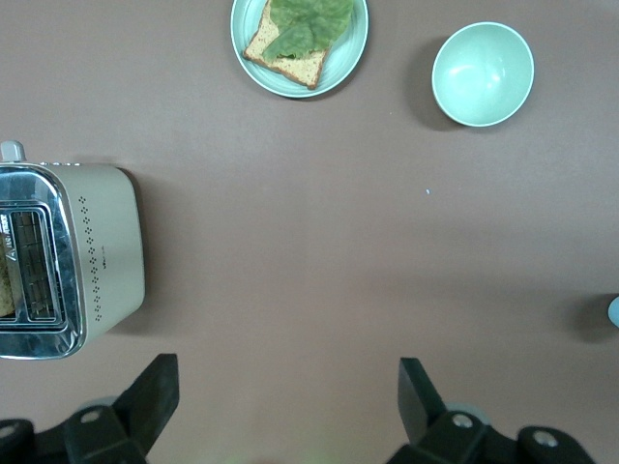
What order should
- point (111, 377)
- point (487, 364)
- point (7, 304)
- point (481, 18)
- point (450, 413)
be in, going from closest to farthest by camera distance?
point (450, 413), point (7, 304), point (481, 18), point (487, 364), point (111, 377)

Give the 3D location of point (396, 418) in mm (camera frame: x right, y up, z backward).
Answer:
(146, -319, -652)

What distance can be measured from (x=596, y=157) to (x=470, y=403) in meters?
0.443

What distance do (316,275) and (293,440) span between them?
1.026 ft

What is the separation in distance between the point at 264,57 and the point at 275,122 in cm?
9.2

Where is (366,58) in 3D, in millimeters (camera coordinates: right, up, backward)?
(79, 264, -553)

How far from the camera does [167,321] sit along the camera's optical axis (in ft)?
2.119

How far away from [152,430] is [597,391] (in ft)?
2.465

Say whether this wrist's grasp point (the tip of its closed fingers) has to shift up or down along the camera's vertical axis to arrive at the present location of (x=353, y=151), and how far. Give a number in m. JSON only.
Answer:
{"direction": "up", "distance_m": 0.193}

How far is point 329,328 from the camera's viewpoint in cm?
63.1

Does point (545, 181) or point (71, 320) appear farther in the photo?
point (545, 181)

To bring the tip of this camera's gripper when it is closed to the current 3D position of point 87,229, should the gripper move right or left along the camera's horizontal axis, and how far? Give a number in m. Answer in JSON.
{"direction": "left", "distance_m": 0.276}

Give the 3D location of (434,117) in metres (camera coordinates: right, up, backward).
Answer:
(0.184, 0.179, -0.562)

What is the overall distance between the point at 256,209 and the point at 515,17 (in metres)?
0.472

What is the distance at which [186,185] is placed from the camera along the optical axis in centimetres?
60.2

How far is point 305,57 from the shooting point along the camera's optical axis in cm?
53.4

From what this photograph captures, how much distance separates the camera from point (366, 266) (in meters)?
0.608

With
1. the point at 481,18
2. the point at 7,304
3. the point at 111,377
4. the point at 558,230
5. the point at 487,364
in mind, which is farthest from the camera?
the point at 111,377

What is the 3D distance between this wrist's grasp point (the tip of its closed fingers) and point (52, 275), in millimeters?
426

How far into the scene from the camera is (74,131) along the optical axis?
1.958 ft

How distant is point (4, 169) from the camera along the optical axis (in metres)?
0.435

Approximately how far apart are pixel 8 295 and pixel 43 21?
0.418 metres

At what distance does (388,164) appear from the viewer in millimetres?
578

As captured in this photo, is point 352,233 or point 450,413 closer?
point 450,413

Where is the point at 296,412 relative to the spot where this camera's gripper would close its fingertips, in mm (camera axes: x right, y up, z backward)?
(-18, -250, -498)

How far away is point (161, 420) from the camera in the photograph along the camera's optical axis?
0.440ft

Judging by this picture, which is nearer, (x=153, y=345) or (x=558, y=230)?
(x=558, y=230)
